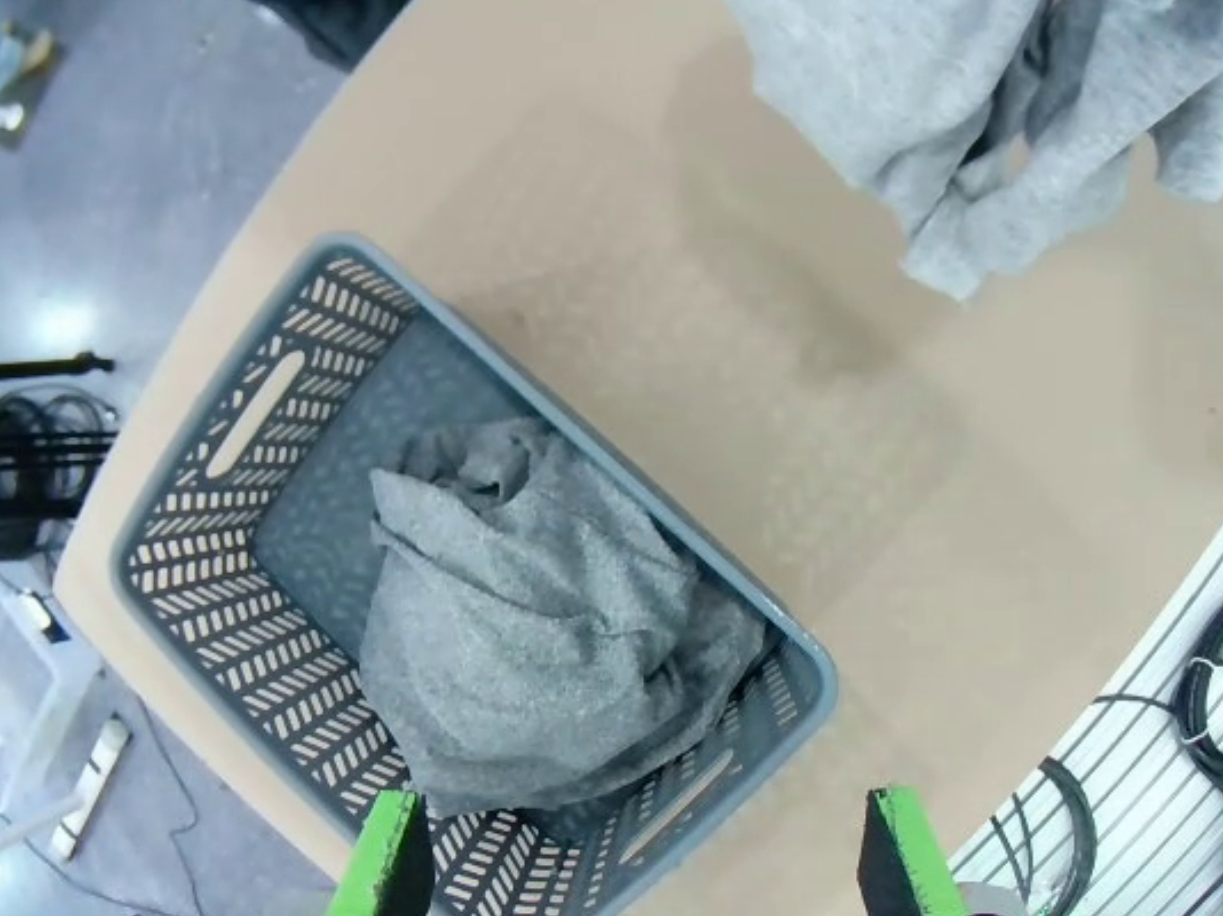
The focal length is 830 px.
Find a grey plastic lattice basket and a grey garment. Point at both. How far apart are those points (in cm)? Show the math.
Grey plastic lattice basket: pixel (246, 571), depth ≈ 47.4 cm
Grey garment: pixel (553, 651), depth ≈ 39.1 cm
Difference in the image plane ≈ 19.9 cm
Depth difference = 47.4 - 39.1 = 8.3 cm
Total distance = √(difference in the image plane² + depth difference²) = √(19.9² + 8.3²) = 21.6 cm
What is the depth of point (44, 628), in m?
1.439
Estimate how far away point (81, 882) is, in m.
1.632
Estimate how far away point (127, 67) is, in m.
1.380
